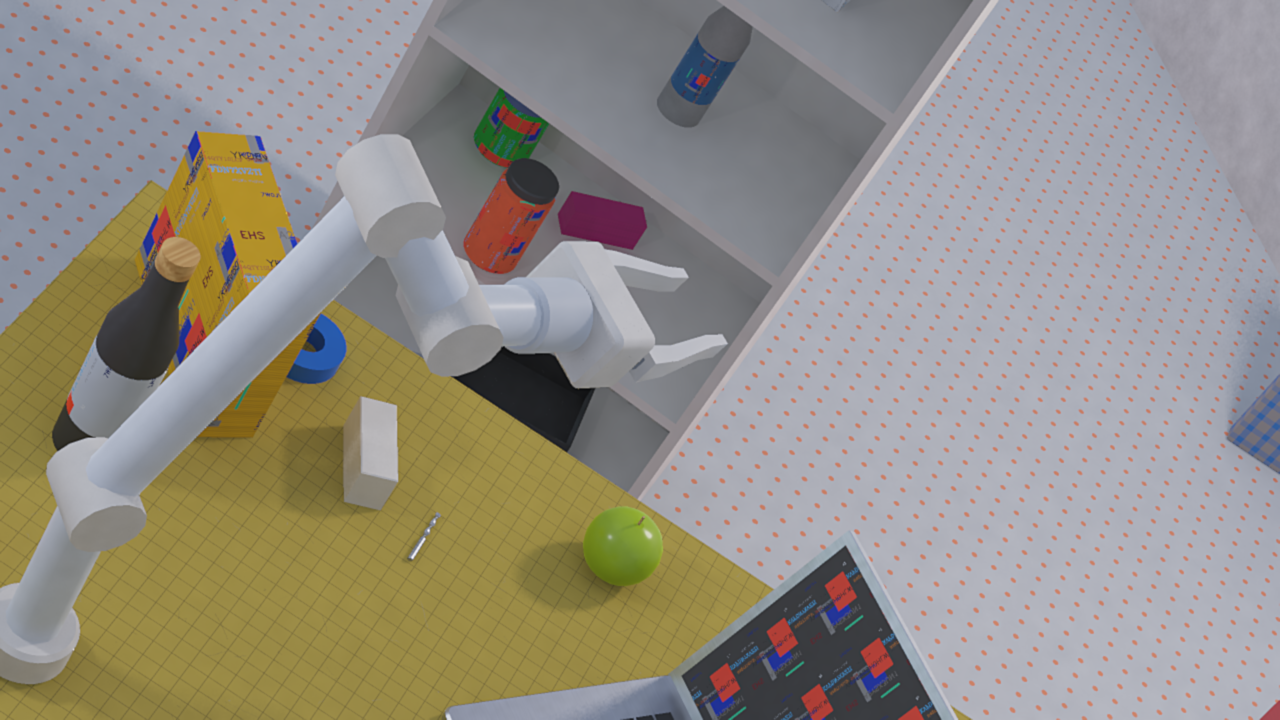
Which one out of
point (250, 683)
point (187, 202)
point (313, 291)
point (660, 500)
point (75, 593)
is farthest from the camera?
point (660, 500)

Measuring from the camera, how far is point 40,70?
152.52 inches

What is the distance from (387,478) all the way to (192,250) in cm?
30.1

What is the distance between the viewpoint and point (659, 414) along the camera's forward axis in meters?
3.520

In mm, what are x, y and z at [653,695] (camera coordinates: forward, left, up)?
(2320, -11, -278)

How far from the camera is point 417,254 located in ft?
5.998

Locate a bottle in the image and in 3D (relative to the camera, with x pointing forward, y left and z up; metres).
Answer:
(129, 350), at (2.133, 0.389, 0.007)

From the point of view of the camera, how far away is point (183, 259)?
6.868 feet

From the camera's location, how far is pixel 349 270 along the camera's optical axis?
1837mm

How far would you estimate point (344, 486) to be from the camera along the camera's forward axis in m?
2.333

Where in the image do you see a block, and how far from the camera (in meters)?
(370,453), 2.317 meters

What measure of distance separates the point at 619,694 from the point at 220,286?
18.37 inches

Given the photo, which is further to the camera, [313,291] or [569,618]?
[569,618]

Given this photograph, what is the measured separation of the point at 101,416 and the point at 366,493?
0.807ft

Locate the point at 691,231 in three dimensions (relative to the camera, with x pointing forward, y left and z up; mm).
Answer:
(3738, -69, 172)

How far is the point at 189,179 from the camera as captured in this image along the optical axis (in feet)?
7.564

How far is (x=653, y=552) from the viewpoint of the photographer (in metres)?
2.369

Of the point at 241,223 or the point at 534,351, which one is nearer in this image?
the point at 534,351

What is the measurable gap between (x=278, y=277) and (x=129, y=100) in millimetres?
2139
